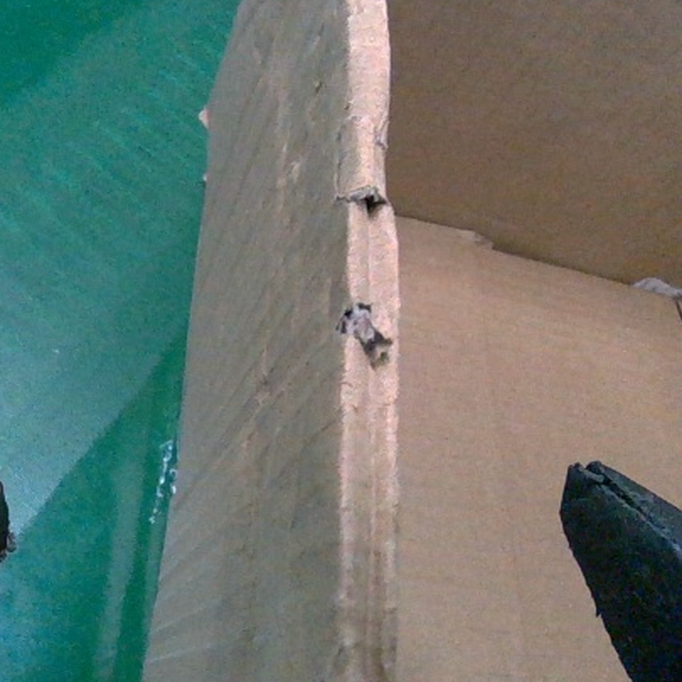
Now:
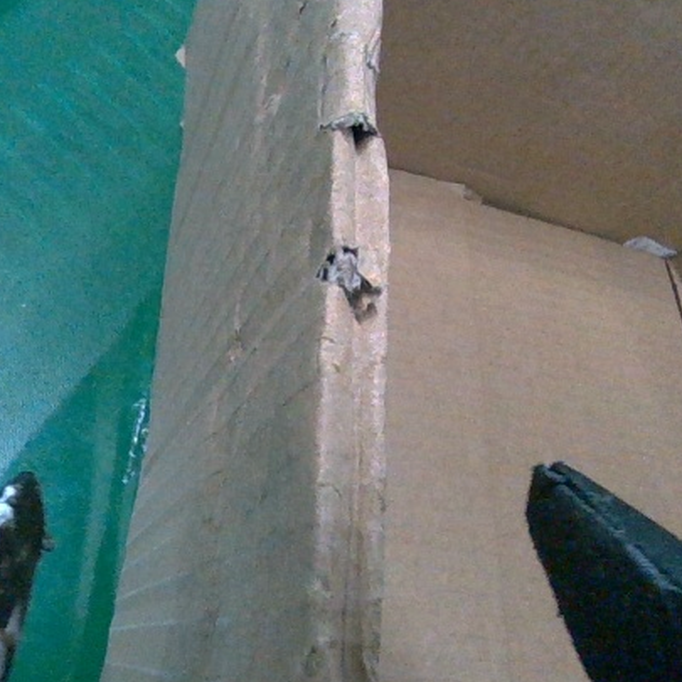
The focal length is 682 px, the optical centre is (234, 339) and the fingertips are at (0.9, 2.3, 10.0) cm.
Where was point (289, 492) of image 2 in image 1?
[316, 517]
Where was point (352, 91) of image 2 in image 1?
[364, 168]
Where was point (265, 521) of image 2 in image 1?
[295, 544]
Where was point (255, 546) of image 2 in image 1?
[287, 567]
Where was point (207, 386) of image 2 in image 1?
[237, 426]
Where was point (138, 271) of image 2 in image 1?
[164, 318]
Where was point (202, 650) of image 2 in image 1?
[241, 666]
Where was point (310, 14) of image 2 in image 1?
[325, 95]
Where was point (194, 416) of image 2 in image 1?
[225, 454]
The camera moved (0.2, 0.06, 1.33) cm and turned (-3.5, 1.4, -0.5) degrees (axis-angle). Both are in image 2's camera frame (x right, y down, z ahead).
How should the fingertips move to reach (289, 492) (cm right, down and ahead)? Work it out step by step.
Match in image 1: (316, 517)
Lens distortion: small, but there's too little parallax to triangulate reliably
Depth by eye: about 8.0 cm
Right of the camera = (x - centre x) * depth / focal length = (289 - 234) * 8.0 / 682 = 0.6 cm
Down from the camera = (y - centre y) * depth / focal length = (492 - 339) * 8.0 / 682 = 1.8 cm
Offset = (right, down, depth) - fingertips = (0.6, 1.8, 8.0) - (0.9, 2.3, 10.0) = (-0.3, -0.5, -2.0) cm
Between the fingers? maybe
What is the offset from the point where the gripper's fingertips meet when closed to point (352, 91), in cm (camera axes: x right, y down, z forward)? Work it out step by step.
Match in image 1: (364, 168)
Lens distortion: small
Without the rotation = (364, 168) rotated by (3.5, -1.4, 0.5) degrees = (351, 125)
Shift in y = 125 - 91 = 34 px
Pixels from centre = 125 - 339 = -214 px
Depth = (focal length * move down - pixels from centre * move ahead) / shift = (682 * 0.06 - (-214) * 1.33) / 34 = (40.92 - (-284.62)) / 34 = 325.54 / 34 = 9.6 cm
Right of the camera = (x - centre x) * depth / focal length = (352 - 234) * 9.6 / 682 = 1.7 cm
Down from the camera = (y - centre y) * depth / focal length = (91 - 339) * 9.6 / 682 = -3.5 cm
Offset = (right, down, depth) - fingertips = (1.7, -3.5, 9.6) - (0.9, 2.3, 10.0) = (0.8, -5.8, -0.4) cm
Between the fingers? no
